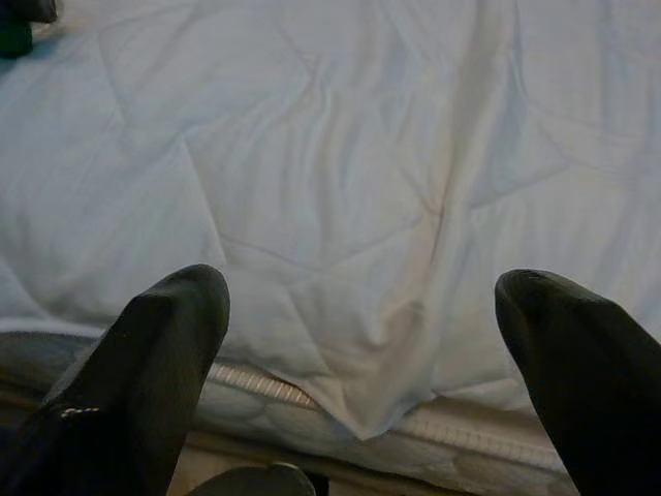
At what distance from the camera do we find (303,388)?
270 mm

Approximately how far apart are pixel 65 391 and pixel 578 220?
0.271 meters

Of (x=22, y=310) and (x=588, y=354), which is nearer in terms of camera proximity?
(x=588, y=354)

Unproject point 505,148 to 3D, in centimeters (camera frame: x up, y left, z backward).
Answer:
(6.1, -11.4, -26.9)

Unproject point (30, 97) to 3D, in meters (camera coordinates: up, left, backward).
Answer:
(0.095, 0.195, -0.271)

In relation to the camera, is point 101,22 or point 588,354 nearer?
point 588,354

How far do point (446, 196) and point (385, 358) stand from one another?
0.101 meters

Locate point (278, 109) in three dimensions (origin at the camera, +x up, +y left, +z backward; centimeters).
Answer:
(8.8, 3.4, -27.3)

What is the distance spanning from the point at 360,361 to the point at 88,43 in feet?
0.936

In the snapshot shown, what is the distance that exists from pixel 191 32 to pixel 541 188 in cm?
26.5

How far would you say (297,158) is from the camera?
0.258 meters

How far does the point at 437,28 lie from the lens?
0.323 metres

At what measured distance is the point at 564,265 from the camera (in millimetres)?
240

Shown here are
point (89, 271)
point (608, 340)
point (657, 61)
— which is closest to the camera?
point (608, 340)

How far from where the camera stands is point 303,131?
266 mm

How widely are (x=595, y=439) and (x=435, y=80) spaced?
27.2 centimetres

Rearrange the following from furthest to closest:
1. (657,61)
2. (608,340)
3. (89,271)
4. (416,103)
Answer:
(657,61) > (416,103) > (89,271) > (608,340)

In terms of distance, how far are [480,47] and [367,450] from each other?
1.068 ft

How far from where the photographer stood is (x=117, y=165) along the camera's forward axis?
0.257 m

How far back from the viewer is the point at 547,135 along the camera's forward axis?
27.6cm

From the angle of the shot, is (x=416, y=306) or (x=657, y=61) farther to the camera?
(x=657, y=61)

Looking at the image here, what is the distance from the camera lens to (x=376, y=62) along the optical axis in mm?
299

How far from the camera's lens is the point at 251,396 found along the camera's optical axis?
0.299 m
